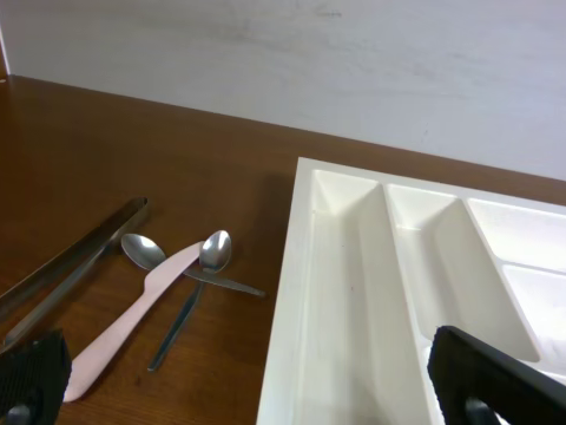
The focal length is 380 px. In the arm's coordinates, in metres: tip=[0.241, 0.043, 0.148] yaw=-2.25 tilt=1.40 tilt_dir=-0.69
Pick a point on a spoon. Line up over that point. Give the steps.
Spoon: at (216, 248)
Where the gripper would land: below the picture
Offset right in the picture ≈ -0.016 m
Offset up in the picture ≈ 0.192 m
Picture right, in the arm's axes = (cos(yaw), sin(yaw)) = (cos(-2.25), sin(-2.25)) = (-0.628, -0.778)
Picture up, in the arm's axes = (-sin(yaw), cos(yaw)) = (0.778, -0.628)
Move = offset right × picture right + offset up × picture up = -0.016 × (-0.628, -0.778) + 0.192 × (0.778, -0.628) = (0.159, -0.108) m
Target = tip + move = (0.241, 0.043) + (0.159, -0.108) = (0.400, -0.065) m
Length of the move = √(0.159² + (-0.108)²) = 0.192 m
Lined up before moving (within 0.02 m)? 0.192 ≥ 0.02, so no
